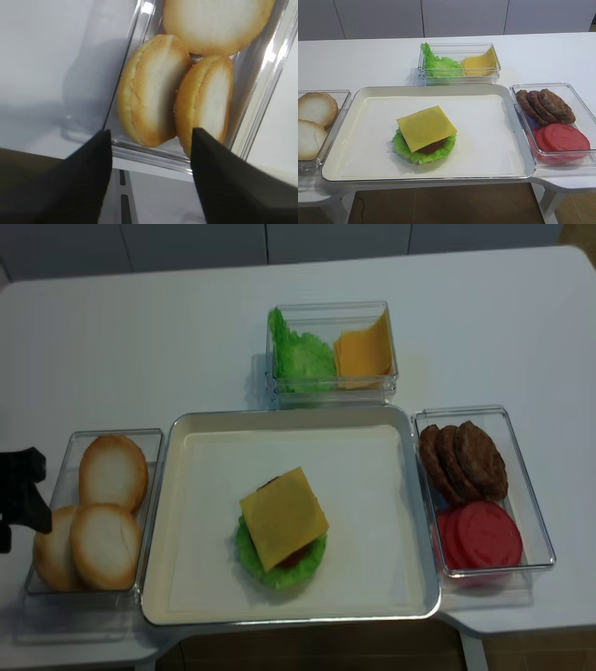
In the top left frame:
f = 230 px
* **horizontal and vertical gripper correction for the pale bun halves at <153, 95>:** Right by 0 cm, up by 1 cm
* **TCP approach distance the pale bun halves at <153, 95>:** 6 cm
